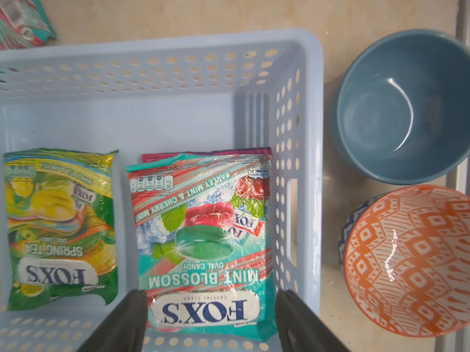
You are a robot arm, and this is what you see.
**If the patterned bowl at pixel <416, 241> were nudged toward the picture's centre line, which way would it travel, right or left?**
Left

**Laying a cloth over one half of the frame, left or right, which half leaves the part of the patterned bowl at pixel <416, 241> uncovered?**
Left

